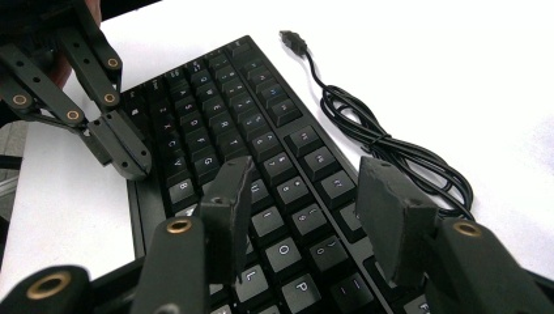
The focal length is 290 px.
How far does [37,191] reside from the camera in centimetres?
21.5

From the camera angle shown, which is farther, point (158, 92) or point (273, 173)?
point (158, 92)

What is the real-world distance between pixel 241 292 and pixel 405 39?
0.236 meters

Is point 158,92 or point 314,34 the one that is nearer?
point 158,92

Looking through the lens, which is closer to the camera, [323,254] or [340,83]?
[323,254]

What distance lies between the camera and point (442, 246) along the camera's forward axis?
6.0 cm

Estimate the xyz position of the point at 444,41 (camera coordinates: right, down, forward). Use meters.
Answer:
(0.139, -0.096, 0.233)

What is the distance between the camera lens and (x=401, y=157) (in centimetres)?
16.9

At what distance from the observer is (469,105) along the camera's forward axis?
0.191 m

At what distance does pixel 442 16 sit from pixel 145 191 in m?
0.284

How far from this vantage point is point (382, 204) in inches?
3.08

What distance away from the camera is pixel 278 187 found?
6.10 inches

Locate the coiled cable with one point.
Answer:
(386,151)

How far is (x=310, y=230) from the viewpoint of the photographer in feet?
0.451

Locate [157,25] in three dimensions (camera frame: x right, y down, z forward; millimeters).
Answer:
(-144, -158, 340)

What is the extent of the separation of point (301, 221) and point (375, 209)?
63mm

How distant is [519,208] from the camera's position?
0.146 metres

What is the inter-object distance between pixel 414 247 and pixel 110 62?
0.184m
